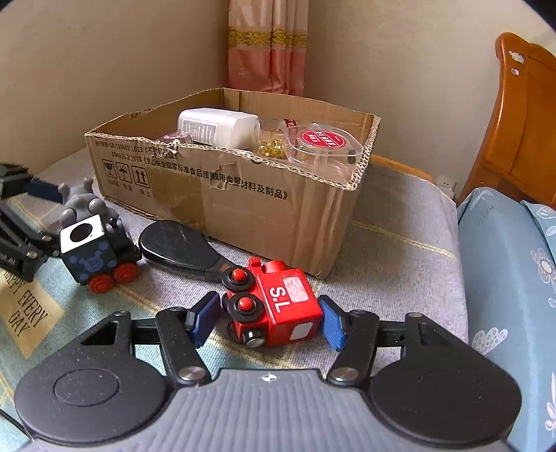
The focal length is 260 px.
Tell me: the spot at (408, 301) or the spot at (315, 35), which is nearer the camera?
the spot at (408, 301)
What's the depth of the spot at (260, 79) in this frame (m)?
0.663 m
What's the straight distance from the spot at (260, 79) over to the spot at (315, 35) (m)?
0.380 m
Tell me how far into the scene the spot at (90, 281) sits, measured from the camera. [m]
0.146 m
